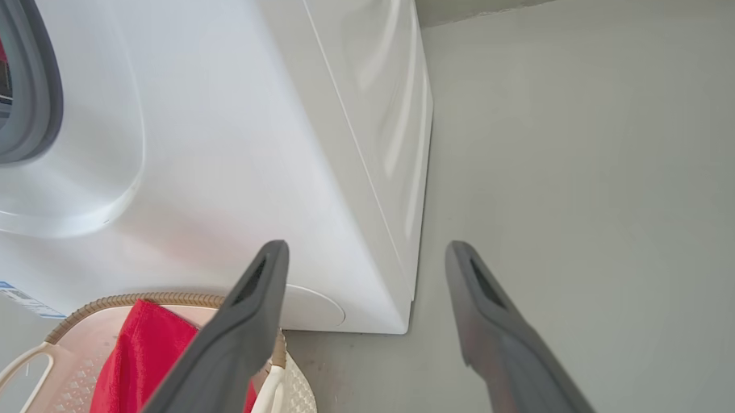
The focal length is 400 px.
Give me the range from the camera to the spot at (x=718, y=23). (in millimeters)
Approx. 690mm.
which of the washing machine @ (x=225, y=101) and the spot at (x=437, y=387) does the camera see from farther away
The spot at (x=437, y=387).
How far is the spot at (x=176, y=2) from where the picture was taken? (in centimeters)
Approx. 18.4cm.
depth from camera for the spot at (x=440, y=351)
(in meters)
Approx. 0.435m.
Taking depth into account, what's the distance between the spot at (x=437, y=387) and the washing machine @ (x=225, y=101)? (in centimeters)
Approx. 34.9cm.
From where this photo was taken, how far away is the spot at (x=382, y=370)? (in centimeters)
Approx. 43.8cm.
